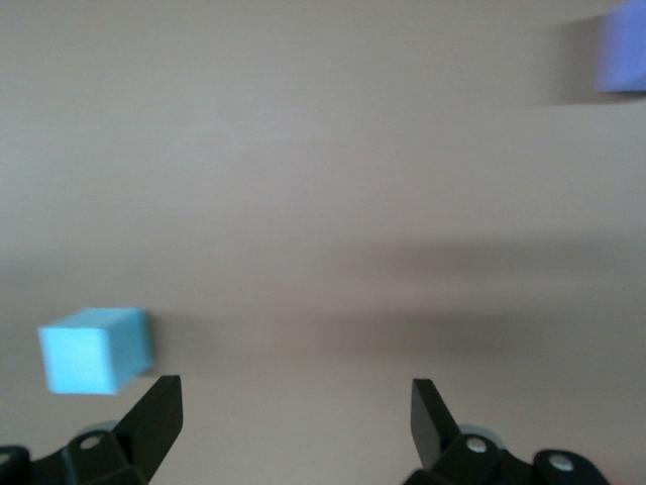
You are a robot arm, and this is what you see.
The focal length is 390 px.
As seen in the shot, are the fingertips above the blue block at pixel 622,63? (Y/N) N
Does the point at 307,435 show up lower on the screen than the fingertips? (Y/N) Y
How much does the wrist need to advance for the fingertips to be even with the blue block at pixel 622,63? 15.2 cm
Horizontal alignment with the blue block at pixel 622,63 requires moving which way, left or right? right
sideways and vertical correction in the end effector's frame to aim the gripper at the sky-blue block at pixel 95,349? 18.9 cm left; 5.2 cm down
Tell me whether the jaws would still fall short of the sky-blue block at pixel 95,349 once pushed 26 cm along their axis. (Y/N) N
